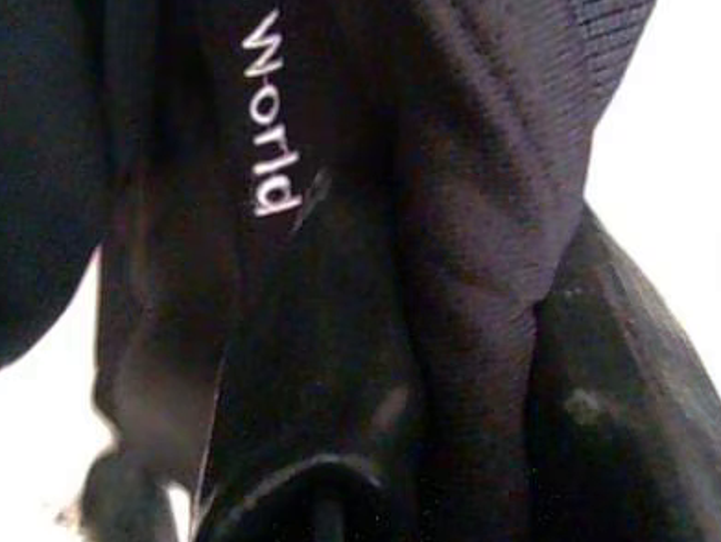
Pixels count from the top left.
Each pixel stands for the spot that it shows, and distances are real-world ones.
Prompt: Pixel 620,434 to pixel 377,247, how far? Roughly is fine.
Response: 24mm.

Prompt: Pixel 710,240 to pixel 461,246, how far? Roughly is fine.
Response: 783mm.

Prompt: Pixel 489,148 to pixel 417,268, how far? Roughly is fine.
Response: 12mm.

Prompt: What's the camera depth reading for pixel 395,188? Roughly is fine.
Response: 67mm.

Prompt: Pixel 461,246 nearer to the lens than pixel 710,240? Yes or no?
Response: Yes.

Prompt: Depth estimate for pixel 620,434, please. Roughly is fine.
Response: 58mm.

Prompt: How far back from the lens is pixel 489,148? Roughly is fine.
Response: 60mm.

Prompt: Can you tell if pixel 377,247 is more than 100mm away from the camera? Yes or no?
Response: No.

